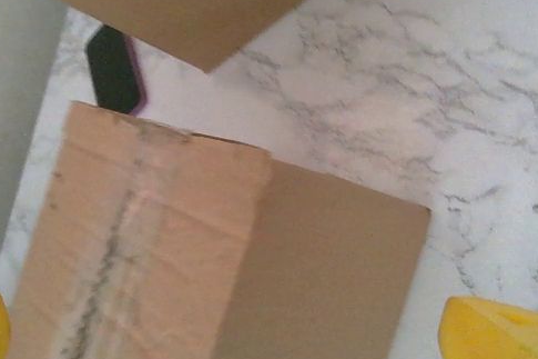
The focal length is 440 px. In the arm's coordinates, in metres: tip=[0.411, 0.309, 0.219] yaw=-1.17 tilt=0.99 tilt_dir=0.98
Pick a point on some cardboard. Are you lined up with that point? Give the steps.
Cardboard: pixel (205, 275)
Spot straight below the gripper: (460, 310)
Offset right in the image ≈ -0.038 m
Offset up in the image ≈ 0.012 m
Image right, in the arm's axes = (cos(yaw), sin(yaw)) = (cos(-1.17), sin(-1.17)) = (0.390, -0.921)
Image up, in the arm's axes = (-sin(yaw), cos(yaw)) = (0.921, 0.390)
Move = offset right * image right + offset up * image up = -0.038 * (0.390, -0.921) + 0.012 * (0.921, 0.390) = (-0.004, 0.040) m
Goal = tip + move = (0.411, 0.309) + (-0.004, 0.040) = (0.407, 0.349) m
Length of the move = sqrt((-0.004)^2 + 0.040^2) = 0.040 m
Lined up (within 0.02 m)? 0.040 >= 0.02, so no
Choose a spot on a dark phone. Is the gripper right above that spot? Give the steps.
Dark phone: pixel (119, 91)
Spot straight below the gripper: (460, 310)
Offset right in the image ≈ -0.304 m
Offset up in the image ≈ 0.226 m
Image right, in the arm's axes = (cos(yaw), sin(yaw)) = (cos(-1.17), sin(-1.17)) = (0.390, -0.921)
Image up, in the arm's axes = (-sin(yaw), cos(yaw)) = (0.921, 0.390)
Move = offset right * image right + offset up * image up = -0.304 * (0.390, -0.921) + 0.226 * (0.921, 0.390) = (0.090, 0.368) m
Goal = tip + move = (0.411, 0.309) + (0.090, 0.368) = (0.501, 0.677) m
Length of the move = sqrt(0.090^2 + 0.368^2) = 0.379 m
Lined up (within 0.02 m)? 0.379 >= 0.02, so no
